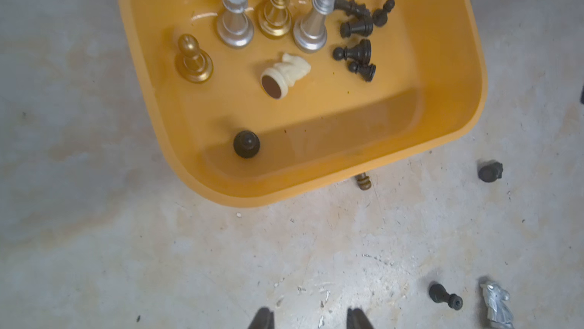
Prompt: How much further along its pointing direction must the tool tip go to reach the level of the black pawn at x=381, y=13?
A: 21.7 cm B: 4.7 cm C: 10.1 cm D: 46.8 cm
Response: A

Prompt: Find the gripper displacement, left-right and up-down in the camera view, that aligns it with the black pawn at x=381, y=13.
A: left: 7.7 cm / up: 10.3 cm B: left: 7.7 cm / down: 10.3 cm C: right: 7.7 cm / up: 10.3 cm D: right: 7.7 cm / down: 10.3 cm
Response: C

